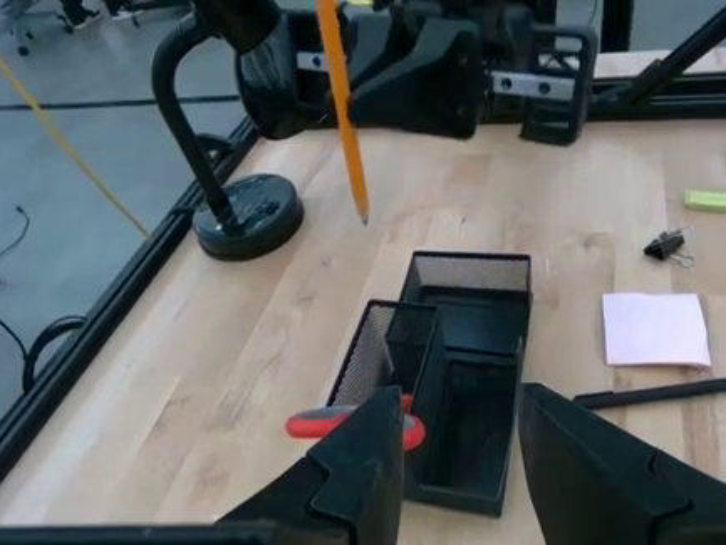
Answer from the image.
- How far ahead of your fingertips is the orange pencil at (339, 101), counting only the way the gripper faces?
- 0.161 meters.
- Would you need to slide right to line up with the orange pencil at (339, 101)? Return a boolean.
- False
